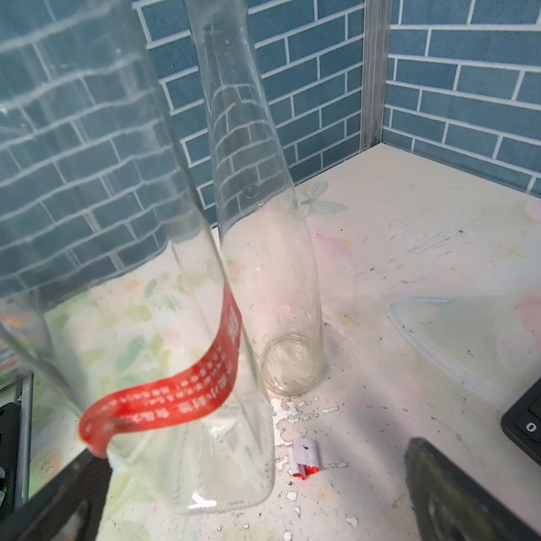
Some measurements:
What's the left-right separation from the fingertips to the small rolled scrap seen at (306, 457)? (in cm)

right: 5.0

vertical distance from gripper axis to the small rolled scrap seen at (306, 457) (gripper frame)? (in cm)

down: 16.2

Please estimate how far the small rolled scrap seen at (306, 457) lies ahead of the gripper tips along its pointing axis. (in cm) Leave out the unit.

11.3

